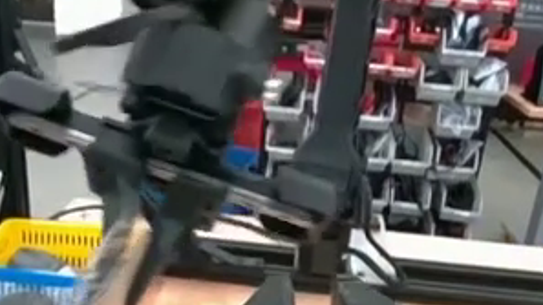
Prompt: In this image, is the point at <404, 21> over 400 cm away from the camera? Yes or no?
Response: No.

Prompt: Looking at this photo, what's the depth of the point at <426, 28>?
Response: Relative to the camera, the point at <426, 28> sits at a depth of 211 cm.

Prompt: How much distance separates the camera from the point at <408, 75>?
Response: The distance between the lens and the point at <408, 75> is 213 cm.

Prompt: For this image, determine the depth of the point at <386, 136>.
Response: Measured from the camera, the point at <386, 136> is 219 cm away.

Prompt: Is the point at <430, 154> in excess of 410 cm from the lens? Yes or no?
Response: No.

